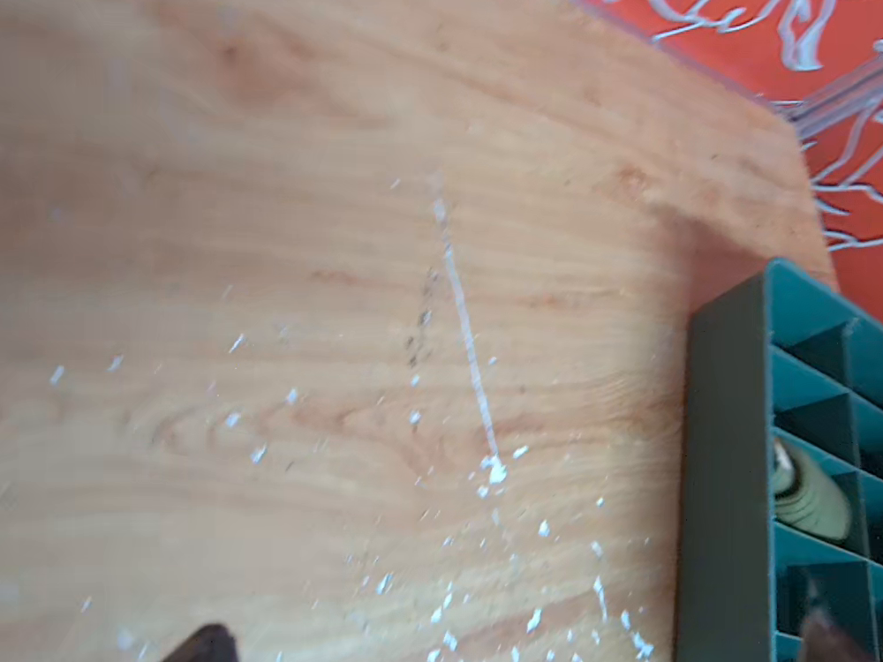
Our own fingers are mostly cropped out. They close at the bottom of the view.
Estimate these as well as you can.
Query: How far apart are the jaw tips and the olive sock?
Result: 36.3 centimeters
